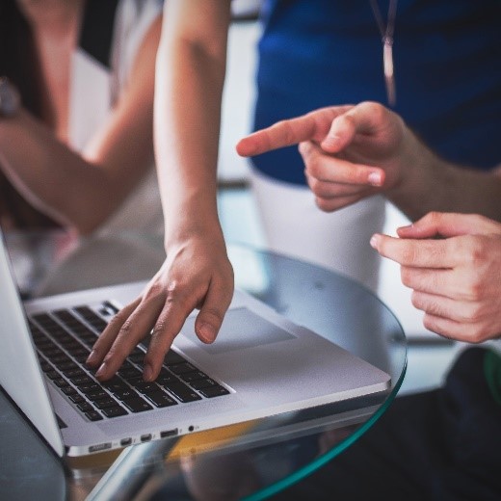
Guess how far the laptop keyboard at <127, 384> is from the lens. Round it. 1.07 m, roughly.
